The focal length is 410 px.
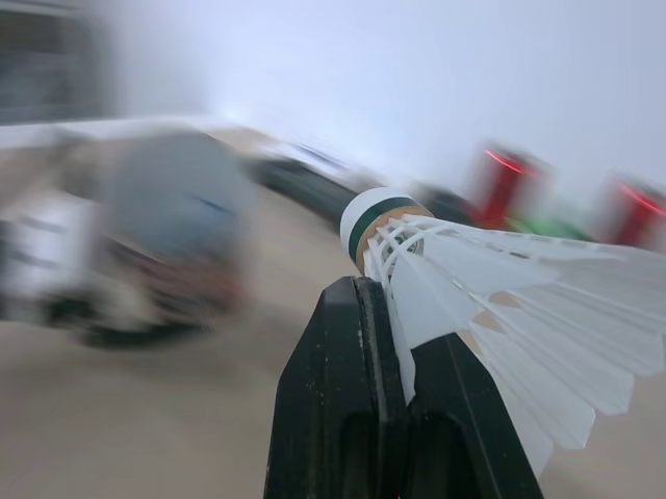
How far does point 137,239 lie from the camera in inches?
7.81

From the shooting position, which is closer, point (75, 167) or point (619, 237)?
point (75, 167)

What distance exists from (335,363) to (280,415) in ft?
0.036

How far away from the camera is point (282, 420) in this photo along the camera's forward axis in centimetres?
5.9

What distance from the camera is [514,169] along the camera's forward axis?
45.0 cm

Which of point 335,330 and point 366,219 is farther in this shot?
point 366,219

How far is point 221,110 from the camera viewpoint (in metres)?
0.877

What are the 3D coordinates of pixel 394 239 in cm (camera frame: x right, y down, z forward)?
(1.4, -0.3, 9.6)

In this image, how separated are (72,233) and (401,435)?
0.645 ft

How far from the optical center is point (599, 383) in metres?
0.101

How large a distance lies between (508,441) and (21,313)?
248mm

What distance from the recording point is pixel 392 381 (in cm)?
6.2

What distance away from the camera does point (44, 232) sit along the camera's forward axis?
198mm

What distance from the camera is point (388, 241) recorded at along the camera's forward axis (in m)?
0.097

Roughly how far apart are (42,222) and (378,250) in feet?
0.603

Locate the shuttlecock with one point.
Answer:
(468, 282)

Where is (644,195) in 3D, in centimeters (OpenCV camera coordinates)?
(31.3, -5.7, 40.9)
